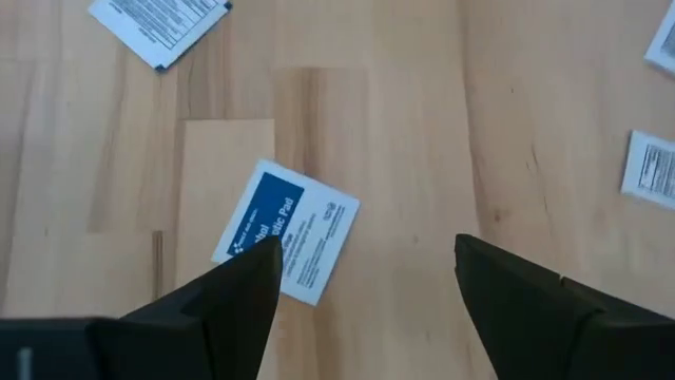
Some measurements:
From the viewpoint of this photo, the blue panel at (271,206) is fifteen centimetres away.
In this image, the depth of the spot at (23,220) is roughly fifteen centimetres.
The distance between the camera and the spot at (168,155) comes out to fifteen centimetres.
distance from the blue panel at (271,206) to the spot at (168,155) is roughly five centimetres
As for the spot at (564,266) and the spot at (214,322), the farther away is the spot at (564,266).
The spot at (341,251) sits fifteen centimetres from the camera.
Relative to the camera, the spot at (430,105) sits at a depth of sixteen centimetres.
Going straight from the spot at (214,322) to the spot at (341,251) covers nine centimetres.
